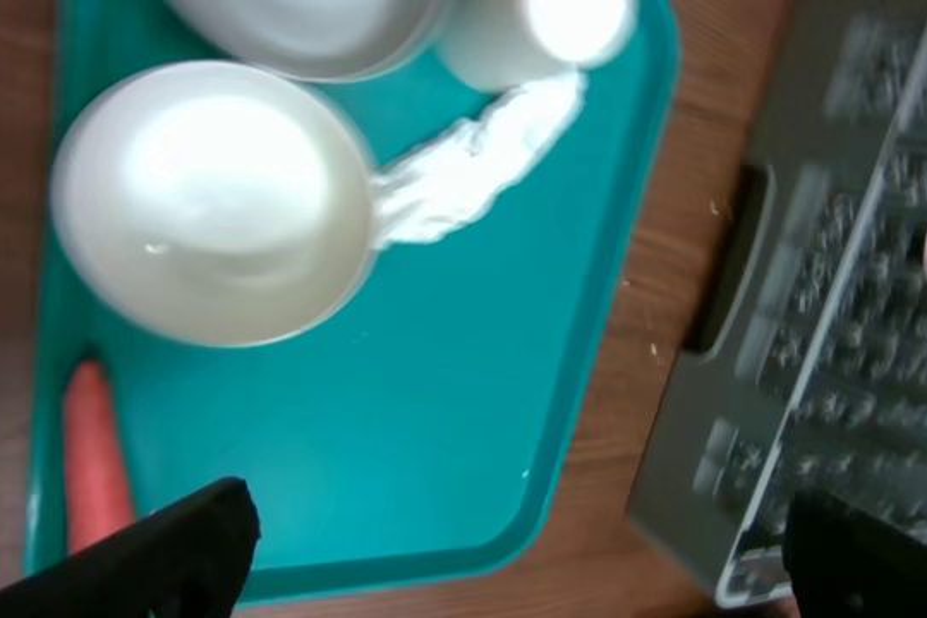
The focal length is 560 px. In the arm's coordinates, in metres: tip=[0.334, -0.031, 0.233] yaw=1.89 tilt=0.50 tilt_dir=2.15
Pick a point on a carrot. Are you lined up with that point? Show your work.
Carrot: at (98, 491)
Spot straight below the gripper: (312, 247)
Error right in the picture ≈ -0.111 m
Error up in the picture ≈ -0.107 m
Picture right, in the arm's axes = (cos(yaw), sin(yaw)) = (cos(1.89), sin(1.89)) = (-0.314, 0.949)
Picture up, in the arm's axes = (-sin(yaw), cos(yaw)) = (-0.949, -0.314)
Move = error right × picture right + error up × picture up = -0.111 × (-0.314, 0.949) + (-0.107) × (-0.949, -0.314) = (0.136, -0.072) m
Goal = tip + move = (0.334, -0.031) + (0.136, -0.072) = (0.470, -0.103) m
Length of the move = √(0.136² + (-0.072)²) = 0.154 m
Lined up (within 0.02 m)? 0.154 ≥ 0.02, so no
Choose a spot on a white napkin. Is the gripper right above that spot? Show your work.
White napkin: at (442, 186)
Spot straight below the gripper: (312, 247)
Error right in the picture ≈ 0.069 m
Error up in the picture ≈ 0.028 m
Picture right, in the arm's axes = (cos(yaw), sin(yaw)) = (cos(1.89), sin(1.89)) = (-0.314, 0.949)
Picture up, in the arm's axes = (-sin(yaw), cos(yaw)) = (-0.949, -0.314)
Move = error right × picture right + error up × picture up = 0.069 × (-0.314, 0.949) + 0.028 × (-0.949, -0.314) = (-0.048, 0.057) m
Goal = tip + move = (0.334, -0.031) + (-0.048, 0.057) = (0.286, 0.026) m
Length of the move = √((-0.048)² + 0.057²) = 0.075 m
Lined up (within 0.02 m)? 0.075 ≥ 0.02, so no
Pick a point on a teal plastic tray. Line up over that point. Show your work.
Teal plastic tray: at (388, 421)
Spot straight below the gripper: (312, 247)
Error right in the picture ≈ 0.035 m
Error up in the picture ≈ -0.117 m
Picture right, in the arm's axes = (cos(yaw), sin(yaw)) = (cos(1.89), sin(1.89)) = (-0.314, 0.949)
Picture up, in the arm's axes = (-sin(yaw), cos(yaw)) = (-0.949, -0.314)
Move = error right × picture right + error up × picture up = 0.035 × (-0.314, 0.949) + (-0.117) × (-0.949, -0.314) = (0.100, 0.070) m
Goal = tip + move = (0.334, -0.031) + (0.100, 0.070) = (0.434, 0.039) m
Length of the move = √(0.100² + 0.070²) = 0.122 m
Lined up before moving (within 0.02 m)? 0.122 ≥ 0.02, so no
